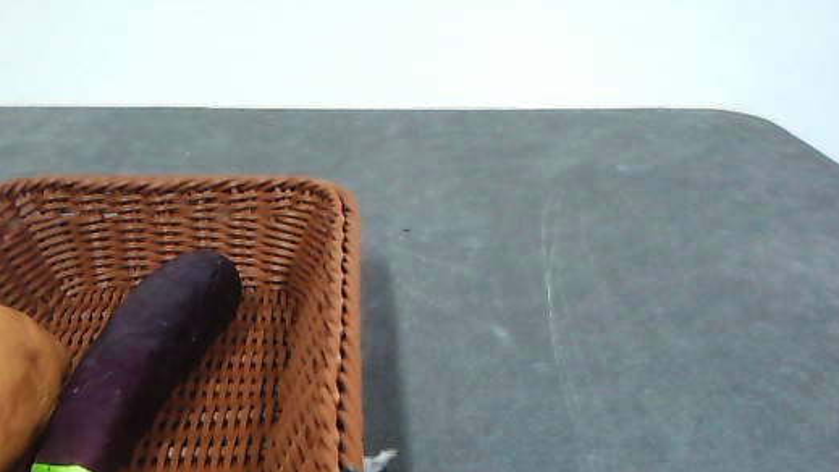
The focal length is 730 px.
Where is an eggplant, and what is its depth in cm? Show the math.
Position in the image: (160, 330)
Endpoints: (89, 348), (162, 402)
Size in pixels = sqrt((162 - 89)**2 + (402 - 348)**2) = 91 px
Real size ~ 3.6 cm
Depth = focal length * real size / size in pixels = 730 * 3.6 / 91 = 28.9 cm
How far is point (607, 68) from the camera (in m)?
0.70
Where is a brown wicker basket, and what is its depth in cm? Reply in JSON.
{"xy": [254, 435], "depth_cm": 31.0}
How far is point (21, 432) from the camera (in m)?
0.25
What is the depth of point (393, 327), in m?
0.39
